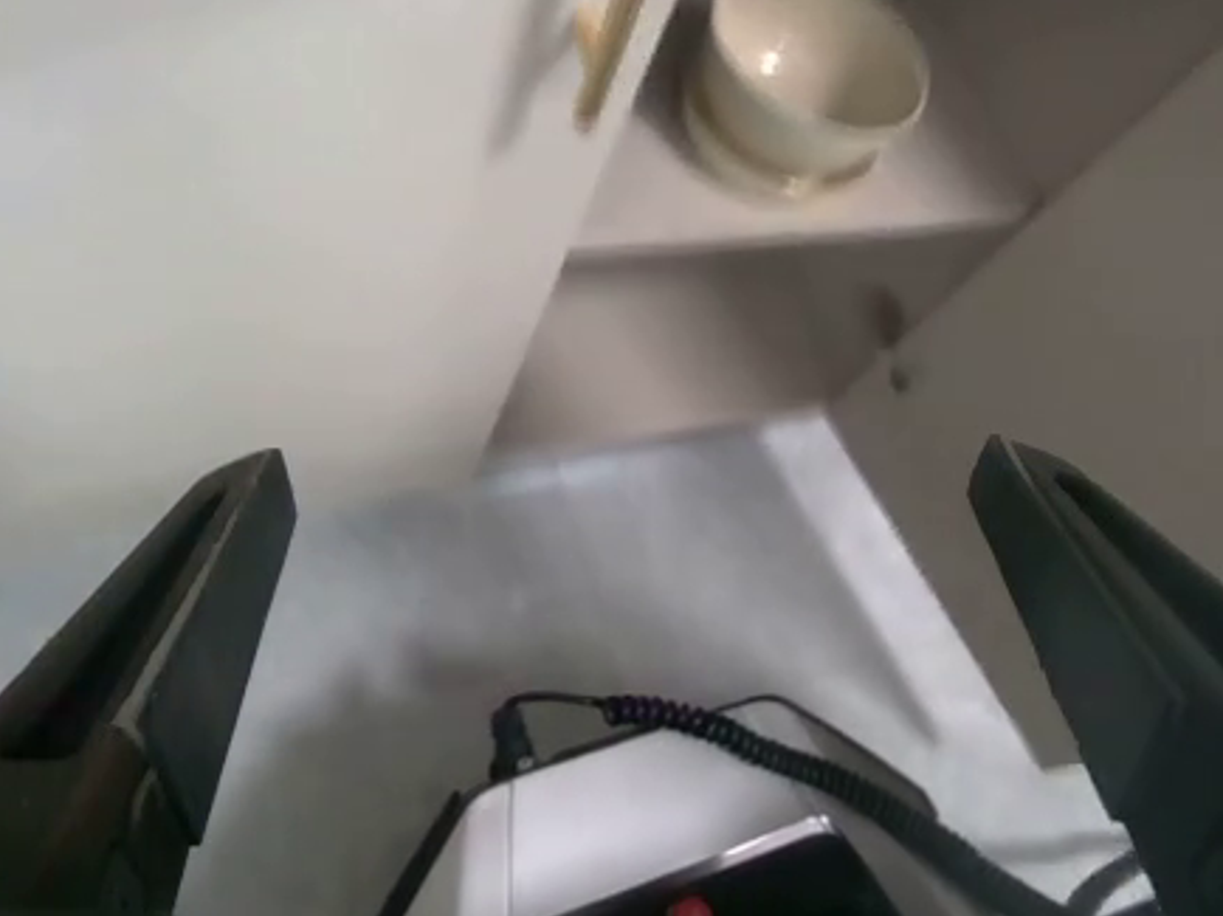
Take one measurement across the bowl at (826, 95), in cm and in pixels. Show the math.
True size ≈ 16.1 cm
Edges: (686, 95), (925, 95)
Size in pixels = 925 - 686 = 239 px
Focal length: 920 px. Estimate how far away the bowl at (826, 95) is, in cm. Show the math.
Depth = focal length × true size / size in pixels = 920 × 16.1 / 239 = 62.0 cm
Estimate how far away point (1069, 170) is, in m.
0.668
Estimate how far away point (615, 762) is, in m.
0.604
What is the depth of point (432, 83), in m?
0.370
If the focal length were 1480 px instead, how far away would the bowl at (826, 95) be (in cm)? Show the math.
Depth = focal length × true size / size in pixels = 1480 × 16.1 / 239 = 99.7 cm
